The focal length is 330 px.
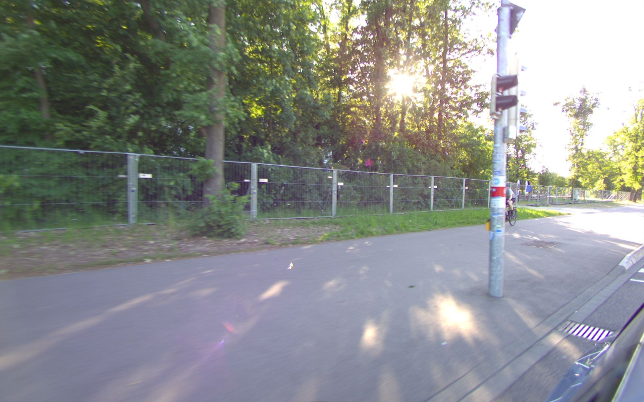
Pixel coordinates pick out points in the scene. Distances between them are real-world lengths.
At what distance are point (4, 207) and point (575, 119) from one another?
71.8 m

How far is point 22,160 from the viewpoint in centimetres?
907

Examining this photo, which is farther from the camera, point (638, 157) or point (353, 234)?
point (638, 157)

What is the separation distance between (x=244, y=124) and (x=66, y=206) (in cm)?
650

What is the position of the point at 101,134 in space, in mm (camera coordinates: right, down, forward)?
(-6225, -1740, 9564)

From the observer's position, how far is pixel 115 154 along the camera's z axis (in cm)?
961

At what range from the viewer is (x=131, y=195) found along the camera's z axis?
28.4 feet

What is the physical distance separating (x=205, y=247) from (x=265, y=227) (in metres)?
2.43

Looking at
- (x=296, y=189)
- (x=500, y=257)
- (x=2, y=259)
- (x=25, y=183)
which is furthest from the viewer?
(x=296, y=189)

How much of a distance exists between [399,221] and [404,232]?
7.40ft

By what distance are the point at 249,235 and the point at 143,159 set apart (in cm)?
382

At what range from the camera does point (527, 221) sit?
1443cm

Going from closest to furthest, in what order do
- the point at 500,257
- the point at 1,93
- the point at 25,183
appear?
the point at 500,257
the point at 25,183
the point at 1,93

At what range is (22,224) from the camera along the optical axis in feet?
25.7

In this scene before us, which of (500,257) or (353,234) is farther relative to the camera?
(353,234)

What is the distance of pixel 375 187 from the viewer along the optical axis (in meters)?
16.6

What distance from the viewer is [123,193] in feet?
30.1

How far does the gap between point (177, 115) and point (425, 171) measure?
48.6ft

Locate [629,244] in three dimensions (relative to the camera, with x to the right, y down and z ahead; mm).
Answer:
(8410, 1236, 8995)

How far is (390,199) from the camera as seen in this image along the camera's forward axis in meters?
15.3

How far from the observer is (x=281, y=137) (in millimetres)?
15714

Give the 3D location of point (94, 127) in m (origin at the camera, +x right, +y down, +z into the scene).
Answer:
(-6.09, -1.82, 9.07)

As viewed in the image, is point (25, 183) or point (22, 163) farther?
point (22, 163)
